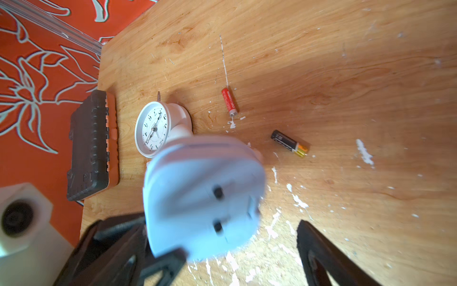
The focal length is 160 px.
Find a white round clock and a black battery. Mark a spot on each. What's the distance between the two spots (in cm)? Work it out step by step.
White round clock: at (151, 129), depth ≈ 31.2 cm
Black battery: at (289, 147), depth ≈ 20.9 cm
Difference across the image ≈ 22.8 cm
Depth difference = 31.2 - 20.9 = 10.3 cm
Straight-line distance = √(difference across the image² + depth difference²) = √(22.8² + 10.3²) = 25.0 cm
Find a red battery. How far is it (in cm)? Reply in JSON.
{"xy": [230, 101], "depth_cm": 26.7}
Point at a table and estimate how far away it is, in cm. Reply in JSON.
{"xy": [346, 74], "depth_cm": 19.8}
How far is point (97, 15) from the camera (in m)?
0.519
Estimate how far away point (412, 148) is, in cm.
16.1
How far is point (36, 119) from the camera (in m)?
0.494
